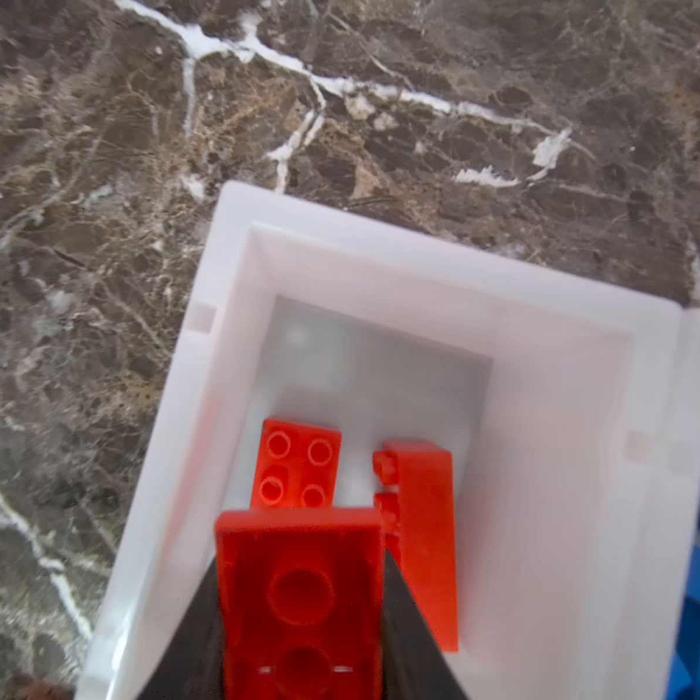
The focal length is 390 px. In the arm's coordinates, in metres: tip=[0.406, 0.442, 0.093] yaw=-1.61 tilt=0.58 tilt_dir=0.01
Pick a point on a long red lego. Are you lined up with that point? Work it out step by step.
Long red lego: pixel (298, 560)
Where the gripper would land: (297, 574)
Gap right in the picture ≈ 0.001 m
Gap up in the picture ≈ 0.011 m
Picture right, in the arm's axes = (cos(yaw), sin(yaw)) = (cos(-1.61), sin(-1.61)) = (-0.039, -0.999)
Picture up, in the arm's axes = (-sin(yaw), cos(yaw)) = (0.999, -0.039)
Move = gap right × picture right + gap up × picture up = 0.001 × (-0.039, -0.999) + 0.011 × (0.999, -0.039) = (0.011, -0.001) m
New position = tip + move = (0.406, 0.442) + (0.011, -0.001) = (0.417, 0.441) m
Length of the move = √(0.011² + (-0.001)²) = 0.011 m
Lined up (within 0.02 m)? 0.011 < 0.02, so yes
